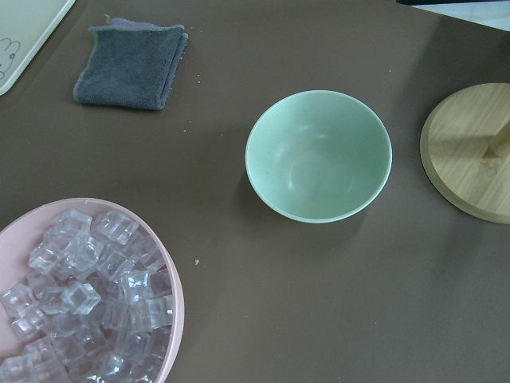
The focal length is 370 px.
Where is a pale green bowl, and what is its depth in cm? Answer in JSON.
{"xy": [317, 159], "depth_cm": 39.0}
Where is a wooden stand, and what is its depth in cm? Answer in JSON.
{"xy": [464, 143], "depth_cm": 36.9}
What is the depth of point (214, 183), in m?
0.411
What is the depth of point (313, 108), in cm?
37.4
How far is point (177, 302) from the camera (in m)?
0.281
